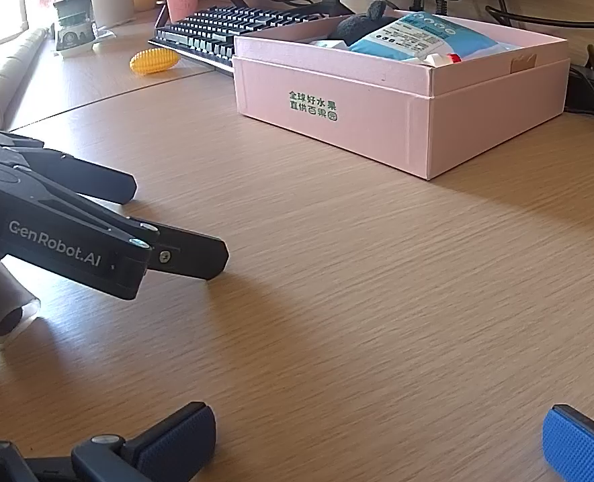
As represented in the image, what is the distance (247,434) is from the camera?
0.15 metres

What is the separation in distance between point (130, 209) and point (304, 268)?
0.13 metres

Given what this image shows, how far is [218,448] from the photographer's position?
151 mm

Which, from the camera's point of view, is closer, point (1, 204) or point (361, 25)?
point (1, 204)

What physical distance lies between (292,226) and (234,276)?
0.154ft

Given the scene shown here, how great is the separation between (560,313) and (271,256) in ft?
0.43

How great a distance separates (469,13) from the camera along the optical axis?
53.7 centimetres

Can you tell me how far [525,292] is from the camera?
0.20 metres

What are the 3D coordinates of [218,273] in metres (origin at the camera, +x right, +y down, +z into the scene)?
(-0.036, 0.014, 0.227)

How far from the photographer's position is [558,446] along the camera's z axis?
0.12 metres

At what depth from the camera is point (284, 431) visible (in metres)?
0.15

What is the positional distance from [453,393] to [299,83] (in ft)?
0.82

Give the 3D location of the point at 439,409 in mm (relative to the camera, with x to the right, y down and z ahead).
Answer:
(46, 55, 153)

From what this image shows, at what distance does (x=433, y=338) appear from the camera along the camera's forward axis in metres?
0.18

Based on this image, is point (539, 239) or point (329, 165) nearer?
point (539, 239)

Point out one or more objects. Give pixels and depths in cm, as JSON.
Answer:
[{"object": "paper roll", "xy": [1, 308], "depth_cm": 19.9}]

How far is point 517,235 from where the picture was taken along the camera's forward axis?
0.768ft

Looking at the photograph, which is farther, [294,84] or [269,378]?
[294,84]
